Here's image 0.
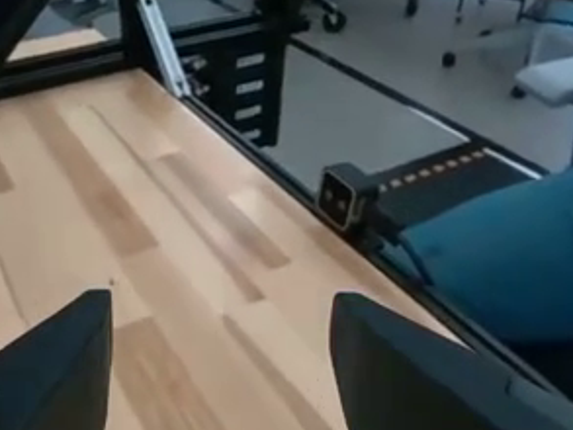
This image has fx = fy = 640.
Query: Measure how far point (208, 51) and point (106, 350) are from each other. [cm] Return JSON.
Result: {"value_cm": 93.5}
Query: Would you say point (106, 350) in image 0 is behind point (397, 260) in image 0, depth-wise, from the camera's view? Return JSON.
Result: {"value": false}
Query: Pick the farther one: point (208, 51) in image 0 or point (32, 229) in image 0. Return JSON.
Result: {"value": "point (208, 51) in image 0"}
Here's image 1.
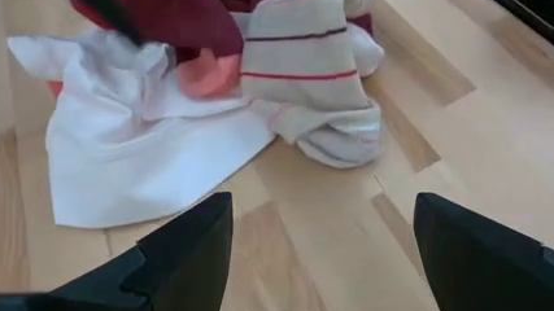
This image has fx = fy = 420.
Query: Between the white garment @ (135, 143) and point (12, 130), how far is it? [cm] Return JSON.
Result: {"value_cm": 11.1}
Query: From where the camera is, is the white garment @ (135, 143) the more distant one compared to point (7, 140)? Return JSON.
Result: {"value": false}
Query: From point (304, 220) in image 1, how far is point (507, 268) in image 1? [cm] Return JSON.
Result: {"value_cm": 15.0}
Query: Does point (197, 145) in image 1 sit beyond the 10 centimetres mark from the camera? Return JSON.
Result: {"value": true}
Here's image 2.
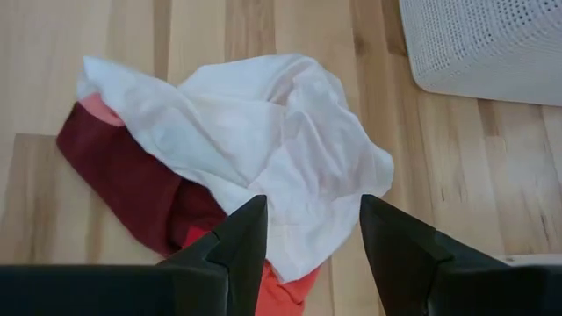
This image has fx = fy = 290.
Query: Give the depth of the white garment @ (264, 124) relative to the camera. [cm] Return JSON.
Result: {"value_cm": 22.4}
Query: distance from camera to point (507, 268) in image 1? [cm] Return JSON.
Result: {"value_cm": 6.8}
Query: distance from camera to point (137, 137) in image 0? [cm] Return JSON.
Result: {"value_cm": 65.2}
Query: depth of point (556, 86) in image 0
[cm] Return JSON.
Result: {"value_cm": 100.1}
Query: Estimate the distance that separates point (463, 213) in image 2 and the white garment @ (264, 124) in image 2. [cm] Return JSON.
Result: {"value_cm": 23.7}
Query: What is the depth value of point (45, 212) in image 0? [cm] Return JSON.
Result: {"value_cm": 54.1}
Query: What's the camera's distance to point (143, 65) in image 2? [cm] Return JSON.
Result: {"value_cm": 21.5}
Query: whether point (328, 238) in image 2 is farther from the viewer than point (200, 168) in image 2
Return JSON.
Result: {"value": true}
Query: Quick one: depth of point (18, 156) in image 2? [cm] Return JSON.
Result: {"value_cm": 17.6}
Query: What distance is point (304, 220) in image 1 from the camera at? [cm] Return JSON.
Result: {"value_cm": 21.5}
